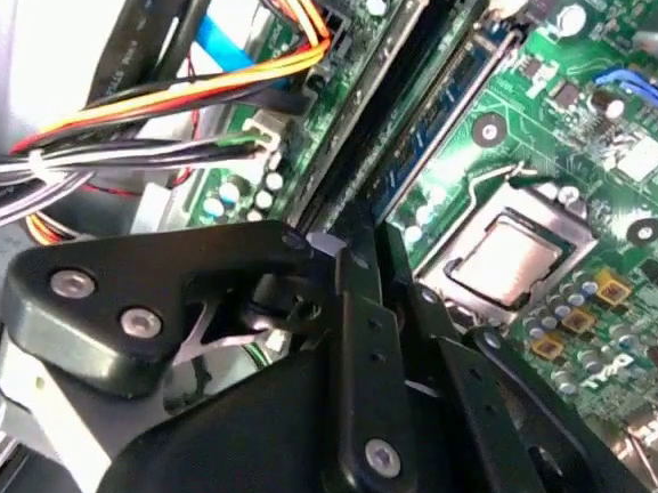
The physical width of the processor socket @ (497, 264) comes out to 5.5 cm.
